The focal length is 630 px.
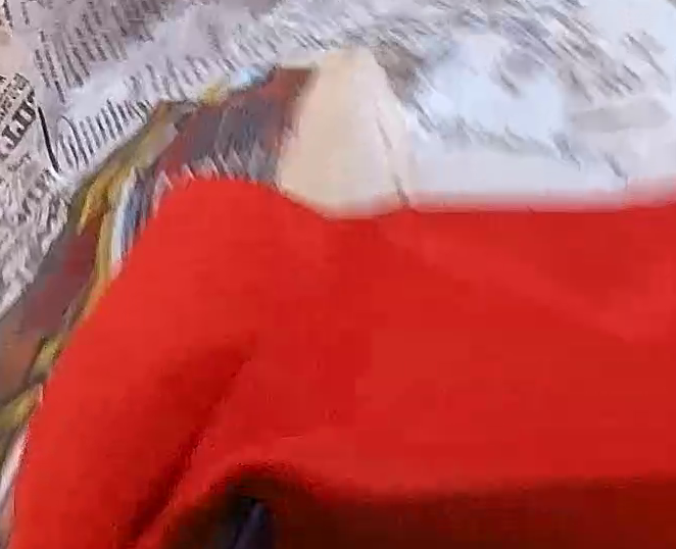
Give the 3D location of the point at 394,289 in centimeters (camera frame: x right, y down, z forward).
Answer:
(1.2, 0.3, 13.4)

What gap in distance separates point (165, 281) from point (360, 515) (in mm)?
70

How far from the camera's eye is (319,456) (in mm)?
98

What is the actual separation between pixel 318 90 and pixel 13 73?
155 millimetres

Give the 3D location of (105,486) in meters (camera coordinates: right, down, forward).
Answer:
(-0.043, 0.037, 0.104)

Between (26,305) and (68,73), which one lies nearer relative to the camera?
(26,305)

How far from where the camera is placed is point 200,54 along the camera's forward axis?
278 mm

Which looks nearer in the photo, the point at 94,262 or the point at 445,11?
the point at 94,262

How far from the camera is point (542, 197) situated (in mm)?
186

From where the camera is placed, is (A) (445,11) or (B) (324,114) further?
(A) (445,11)

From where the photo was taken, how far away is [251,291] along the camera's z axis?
134mm

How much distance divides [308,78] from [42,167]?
129 millimetres

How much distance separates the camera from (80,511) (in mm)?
101

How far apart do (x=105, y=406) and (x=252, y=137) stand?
0.412 feet

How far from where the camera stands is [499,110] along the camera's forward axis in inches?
7.80

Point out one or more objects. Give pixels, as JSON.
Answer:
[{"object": "red garment", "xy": [591, 356]}]

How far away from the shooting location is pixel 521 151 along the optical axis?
0.631 ft

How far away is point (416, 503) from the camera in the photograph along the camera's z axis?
3.50 inches
